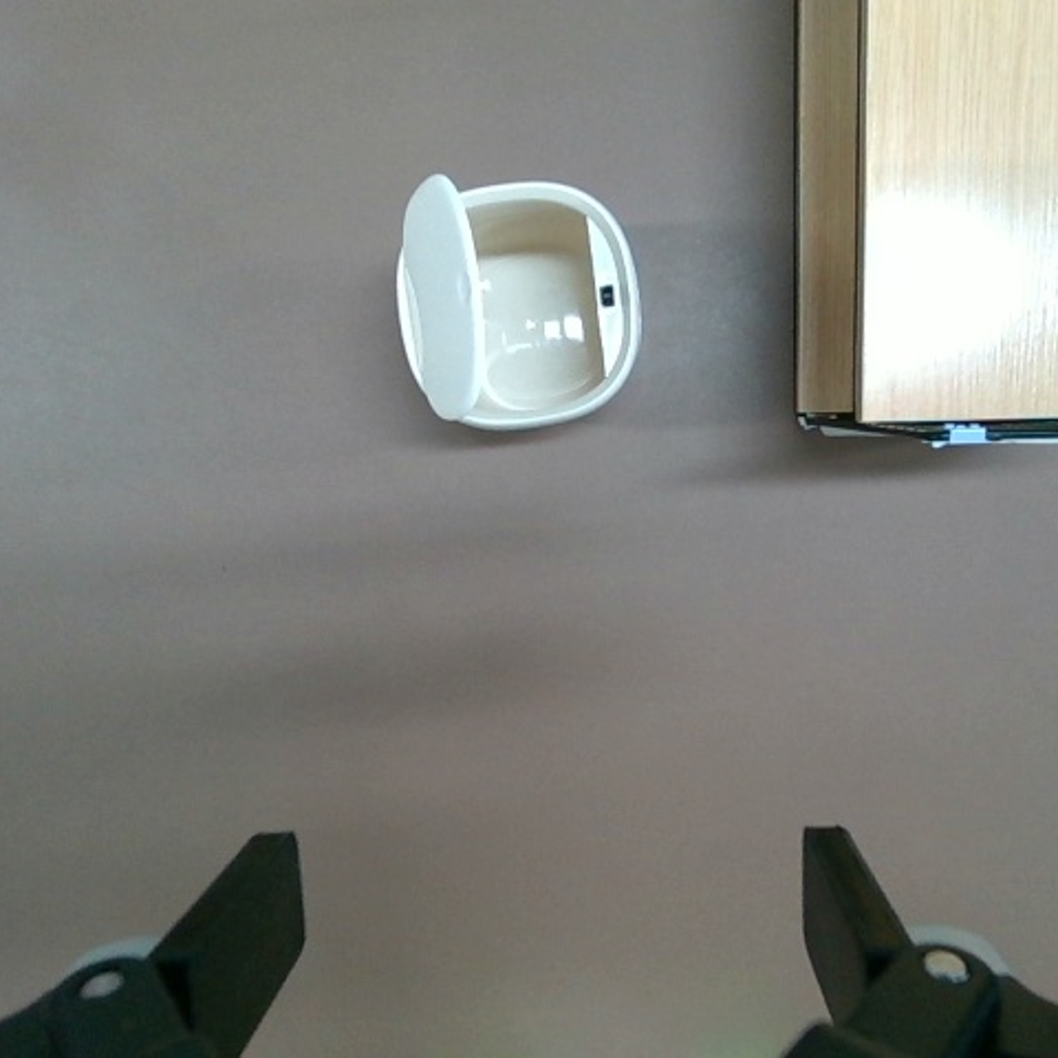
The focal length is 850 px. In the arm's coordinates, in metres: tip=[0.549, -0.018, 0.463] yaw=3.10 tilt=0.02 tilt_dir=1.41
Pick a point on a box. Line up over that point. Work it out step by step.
Box: pixel (1012, 210)
Spot straight below the gripper: (605, 507)
Gap right in the image ≈ 0.217 m
Gap up in the image ≈ 0.168 m
Image right, in the arm's axes = (cos(yaw), sin(yaw)) = (cos(3.10), sin(3.10)) = (-0.999, 0.042)
Image up, in the arm's axes = (-sin(yaw), cos(yaw)) = (-0.042, -0.999)
Move = gap right · image right + gap up · image up = 0.217 · (-0.999, 0.042) + 0.168 · (-0.042, -0.999) = (-0.224, -0.159) m
Target = tip + move = (0.549, -0.018) + (-0.224, -0.159) = (0.325, -0.177) m
Distance to move = √((-0.224)² + (-0.159)²) = 0.275 m
Lined up to begin with (within 0.02 m)? 0.275 ≥ 0.02, so no
